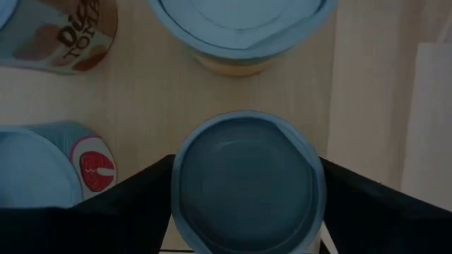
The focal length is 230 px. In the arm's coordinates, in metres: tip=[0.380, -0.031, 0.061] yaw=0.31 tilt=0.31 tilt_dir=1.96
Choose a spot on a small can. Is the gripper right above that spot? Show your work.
Small can: pixel (246, 179)
Spot straight below the gripper: (248, 169)
Gap right in the picture: about -0.002 m
Gap up in the picture: about -0.002 m
Picture right, in the arm's axes = (cos(yaw), sin(yaw)) = (cos(0.31), sin(0.31)) = (0.952, 0.305)
Picture up, in the arm's axes = (-sin(yaw), cos(yaw)) = (-0.305, 0.952)
Move = gap right * picture right + gap up * picture up = -0.002 * (0.952, 0.305) + (-0.002) * (-0.305, 0.952) = (-0.001, -0.003) m
Goal = tip + move = (0.380, -0.031) + (-0.001, -0.003) = (0.379, -0.034) m
Distance to move = sqrt((-0.001)^2 + (-0.003)^2) = 0.003 m
Lined up (within 0.02 m)? 0.003 < 0.02, so yes
